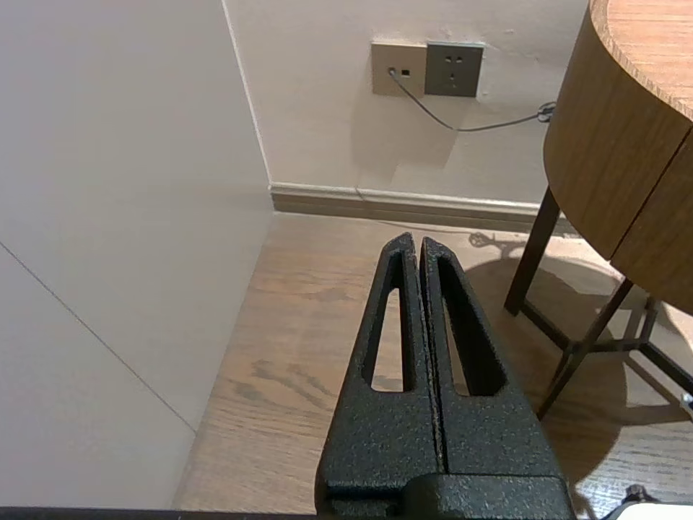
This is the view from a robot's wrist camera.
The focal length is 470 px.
| line length the wall socket at pixel <454, 68> to the wooden floor at pixel <299, 339> | 545mm |
| range to the wall socket at pixel <454, 68> | 755mm |
| relative depth the surface at <119, 373> wrt the surface at <673, 253> | 306mm |
| closer: the wooden floor at pixel <299, 339> or the surface at <53, 159> | the surface at <53, 159> |
| Euclidean the surface at <515, 53>–the surface at <441, 179> | 291mm |
| the surface at <162, 463> z distance from camera | 806mm |
| the surface at <515, 53> camera depth | 716mm |
